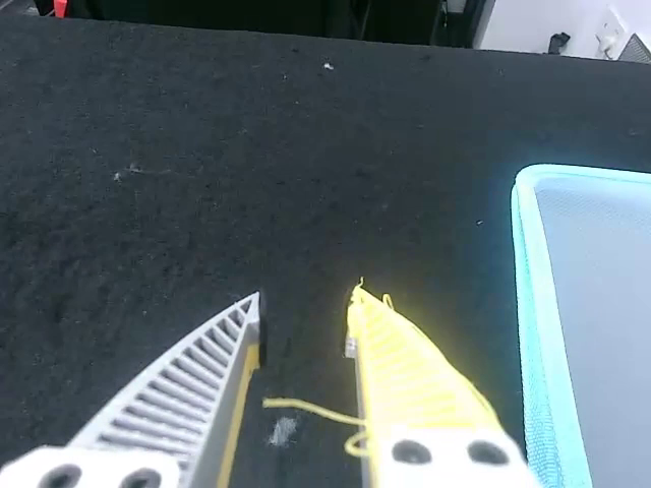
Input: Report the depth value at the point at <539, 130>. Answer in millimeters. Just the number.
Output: 358
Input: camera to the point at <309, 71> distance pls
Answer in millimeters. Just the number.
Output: 417
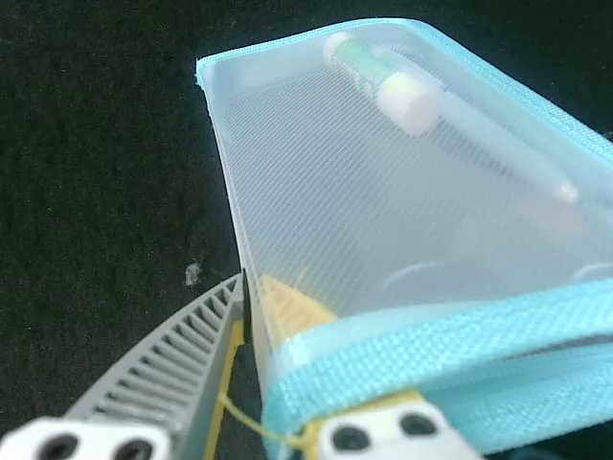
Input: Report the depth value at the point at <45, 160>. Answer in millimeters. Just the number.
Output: 266
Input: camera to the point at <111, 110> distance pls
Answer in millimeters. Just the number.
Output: 275
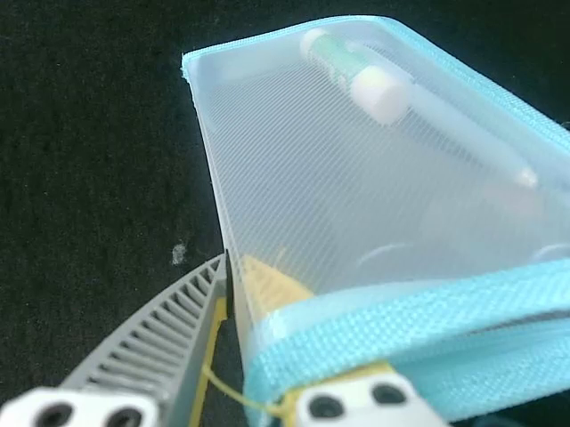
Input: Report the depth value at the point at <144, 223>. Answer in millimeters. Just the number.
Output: 249
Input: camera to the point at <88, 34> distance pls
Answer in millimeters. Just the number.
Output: 265
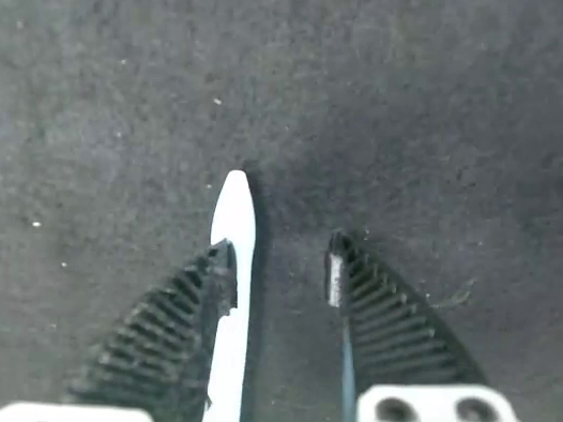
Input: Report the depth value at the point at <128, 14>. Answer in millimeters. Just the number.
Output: 102
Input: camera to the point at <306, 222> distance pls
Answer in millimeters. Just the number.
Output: 128
